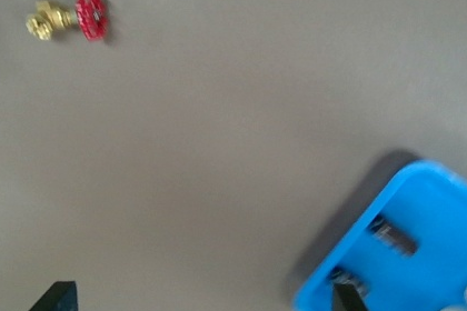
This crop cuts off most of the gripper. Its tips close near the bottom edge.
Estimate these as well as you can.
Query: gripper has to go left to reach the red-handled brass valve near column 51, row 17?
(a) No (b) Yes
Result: b
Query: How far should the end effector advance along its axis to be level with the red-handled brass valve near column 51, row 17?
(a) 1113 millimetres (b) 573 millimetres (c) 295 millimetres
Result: c
